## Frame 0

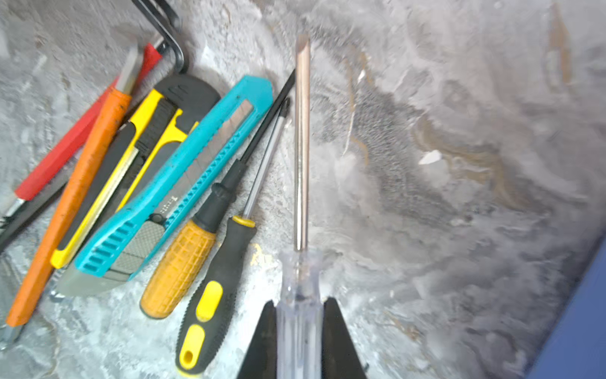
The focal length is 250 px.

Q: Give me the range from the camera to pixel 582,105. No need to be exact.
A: About 149 millimeters.
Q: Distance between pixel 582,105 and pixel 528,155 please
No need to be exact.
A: About 40 millimeters.
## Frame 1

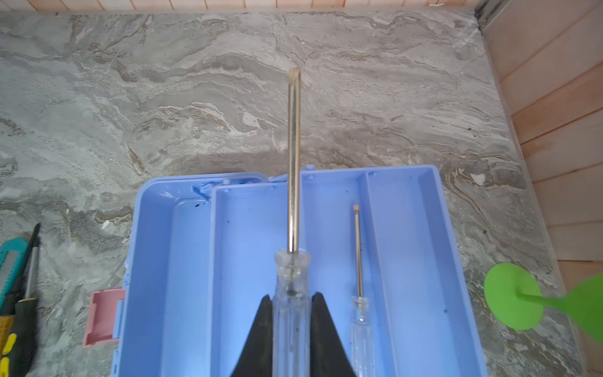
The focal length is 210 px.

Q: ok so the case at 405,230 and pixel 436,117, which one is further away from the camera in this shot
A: Pixel 436,117.
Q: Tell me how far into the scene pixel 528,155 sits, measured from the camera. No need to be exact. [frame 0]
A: About 151 millimeters.
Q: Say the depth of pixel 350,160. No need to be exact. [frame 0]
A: About 156 millimeters.
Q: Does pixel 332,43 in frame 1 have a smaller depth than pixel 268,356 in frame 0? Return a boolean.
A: False
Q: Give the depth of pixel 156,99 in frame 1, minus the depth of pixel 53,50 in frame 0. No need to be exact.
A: 175 millimeters.
